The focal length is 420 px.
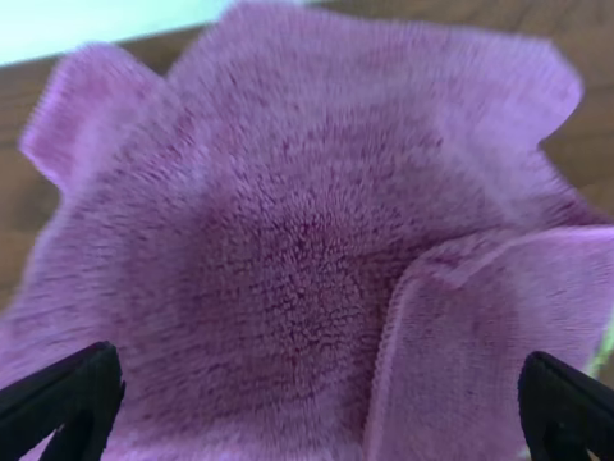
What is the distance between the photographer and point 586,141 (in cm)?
21.8

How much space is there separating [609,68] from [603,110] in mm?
31

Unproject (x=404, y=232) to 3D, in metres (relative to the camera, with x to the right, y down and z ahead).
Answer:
(0.040, 0.001, 0.167)

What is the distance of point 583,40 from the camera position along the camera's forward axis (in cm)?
24.0

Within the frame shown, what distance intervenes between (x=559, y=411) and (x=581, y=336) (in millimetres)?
88

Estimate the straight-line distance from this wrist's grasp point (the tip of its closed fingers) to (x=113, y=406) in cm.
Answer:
4.7

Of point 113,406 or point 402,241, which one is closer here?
point 113,406

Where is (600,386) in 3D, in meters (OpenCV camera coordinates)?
(0.054, 0.029, 0.075)

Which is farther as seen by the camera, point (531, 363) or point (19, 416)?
point (531, 363)

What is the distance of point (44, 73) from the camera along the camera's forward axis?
0.741 ft

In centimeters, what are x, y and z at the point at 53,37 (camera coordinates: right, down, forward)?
(-14.2, -10.8, 23.3)

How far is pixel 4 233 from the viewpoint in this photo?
19.6cm

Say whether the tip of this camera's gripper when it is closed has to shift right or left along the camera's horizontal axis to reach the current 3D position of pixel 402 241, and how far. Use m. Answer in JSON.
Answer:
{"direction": "right", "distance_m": 0.036}

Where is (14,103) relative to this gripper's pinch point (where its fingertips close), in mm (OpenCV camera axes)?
(-156, -101, 125)

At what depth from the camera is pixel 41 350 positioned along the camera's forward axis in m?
0.140

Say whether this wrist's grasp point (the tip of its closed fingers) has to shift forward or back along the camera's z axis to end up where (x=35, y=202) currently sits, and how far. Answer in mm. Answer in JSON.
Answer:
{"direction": "forward", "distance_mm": 107}

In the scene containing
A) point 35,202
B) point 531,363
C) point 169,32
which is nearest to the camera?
point 531,363

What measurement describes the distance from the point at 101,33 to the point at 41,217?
4.41 inches

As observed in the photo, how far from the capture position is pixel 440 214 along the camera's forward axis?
0.169 metres

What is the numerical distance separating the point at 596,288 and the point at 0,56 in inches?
12.32

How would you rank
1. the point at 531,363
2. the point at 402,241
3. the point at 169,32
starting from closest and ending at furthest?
the point at 531,363 < the point at 402,241 < the point at 169,32

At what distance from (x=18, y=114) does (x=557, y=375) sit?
0.258m

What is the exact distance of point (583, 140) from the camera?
21.8cm

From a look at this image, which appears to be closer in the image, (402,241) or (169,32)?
(402,241)

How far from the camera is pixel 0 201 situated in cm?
20.2

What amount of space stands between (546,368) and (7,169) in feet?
0.789

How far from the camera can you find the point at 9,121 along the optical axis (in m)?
0.216
